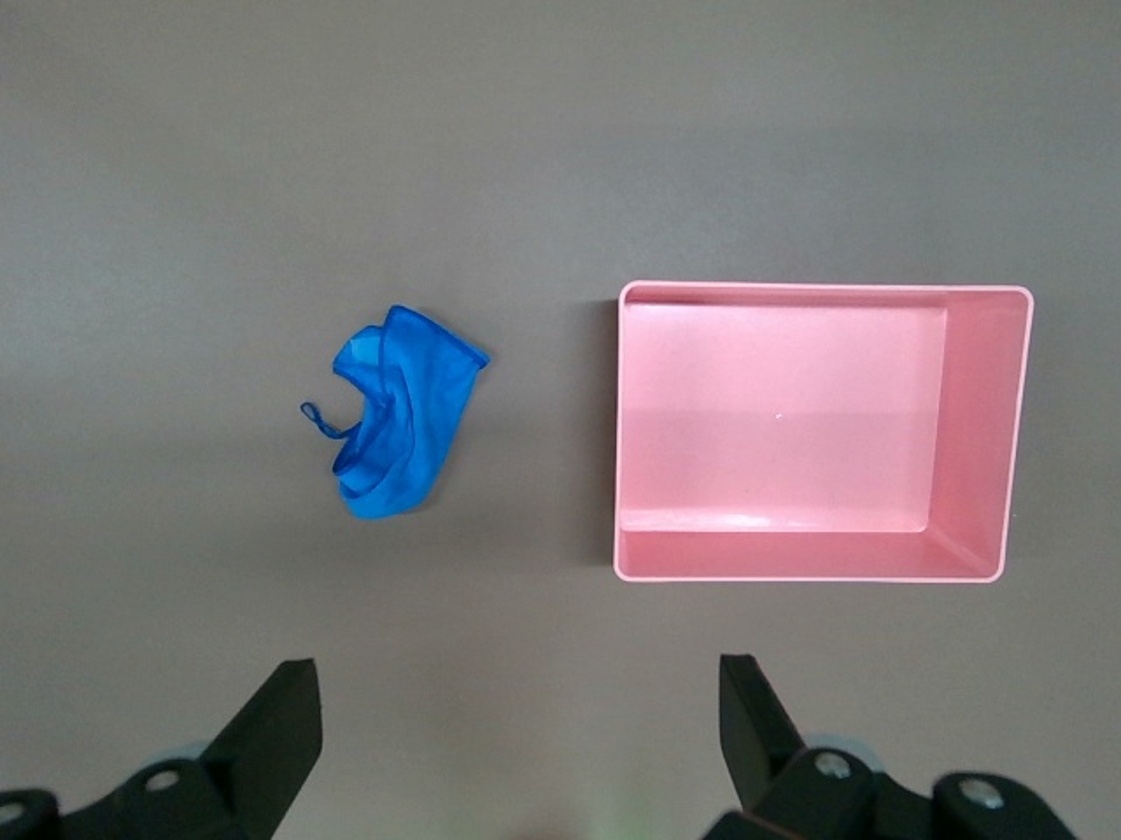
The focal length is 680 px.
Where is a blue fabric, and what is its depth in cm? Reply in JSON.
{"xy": [414, 371], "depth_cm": 61.3}
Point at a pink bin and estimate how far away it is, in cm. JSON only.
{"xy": [818, 433], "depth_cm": 63.5}
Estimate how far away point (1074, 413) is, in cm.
63.4
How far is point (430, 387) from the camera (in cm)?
61.8
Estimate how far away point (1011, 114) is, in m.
0.59
